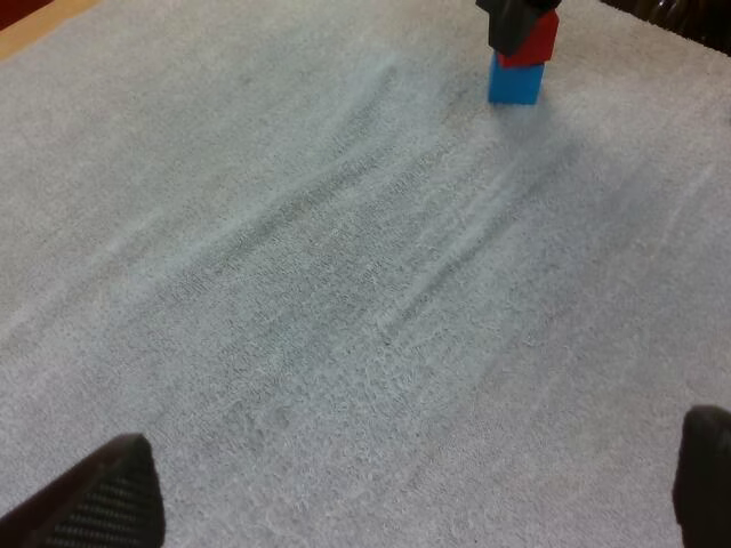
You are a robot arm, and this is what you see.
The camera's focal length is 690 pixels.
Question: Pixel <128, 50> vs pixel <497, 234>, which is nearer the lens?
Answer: pixel <497, 234>

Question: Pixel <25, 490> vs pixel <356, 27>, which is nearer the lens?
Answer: pixel <25, 490>

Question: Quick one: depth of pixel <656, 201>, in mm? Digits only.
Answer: 497

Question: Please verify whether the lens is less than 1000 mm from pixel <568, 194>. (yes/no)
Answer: yes

